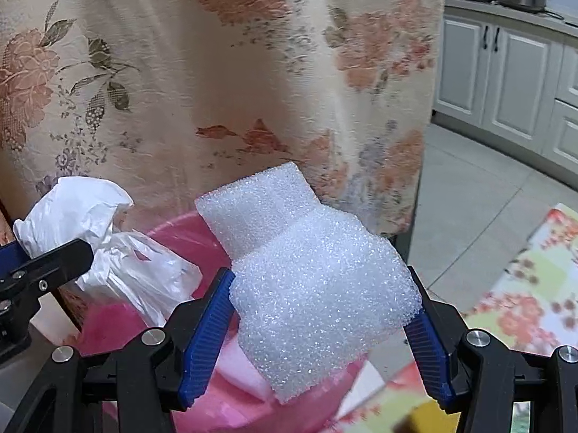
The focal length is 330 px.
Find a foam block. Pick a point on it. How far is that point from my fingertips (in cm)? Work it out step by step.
Where the fingertips would meet: at (318, 284), depth ≈ 12.9 cm
Foam block: at (320, 289), depth ≈ 9.2 cm
Forward = object depth - fingertip depth = 9.2 - 12.9 = -3.7 cm
Right of the fingertips ≈ 0.0 cm
Down from the fingertips ≈ -0.9 cm
Distance = sqrt(forward^2 + right^2 + down^2) = sqrt((-3.7)^2 + 0.0^2 + (-0.9)^2) = 3.8 cm
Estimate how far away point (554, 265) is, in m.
0.307
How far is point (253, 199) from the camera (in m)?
0.146
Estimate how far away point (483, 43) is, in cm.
137.6
